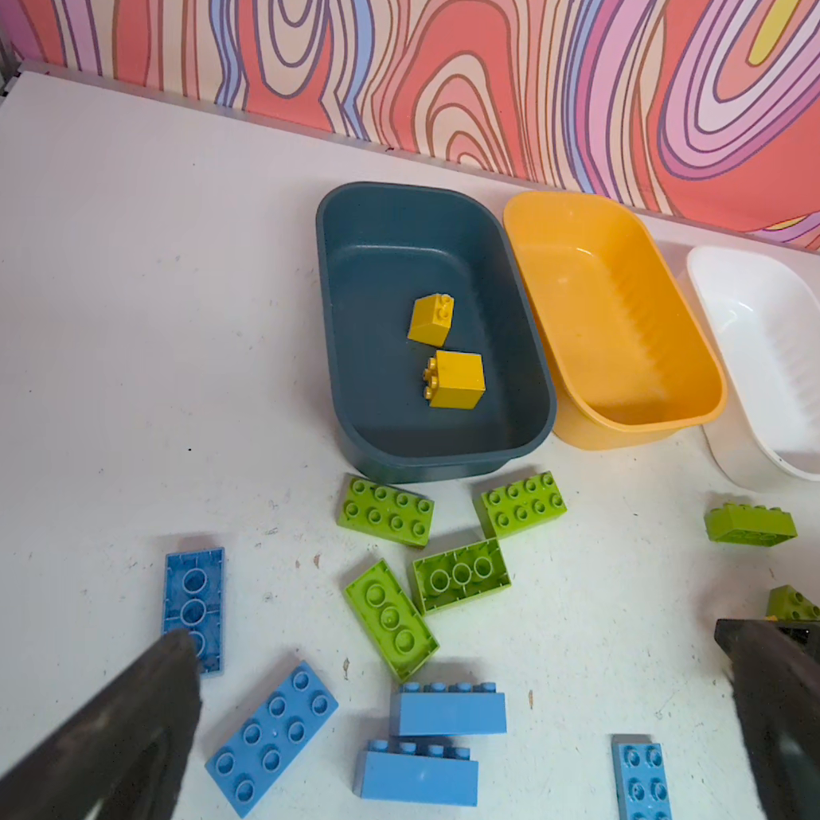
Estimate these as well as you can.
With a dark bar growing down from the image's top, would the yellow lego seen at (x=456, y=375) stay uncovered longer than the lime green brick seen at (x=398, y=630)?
No
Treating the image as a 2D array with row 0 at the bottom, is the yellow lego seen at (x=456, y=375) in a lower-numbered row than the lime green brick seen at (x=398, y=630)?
No
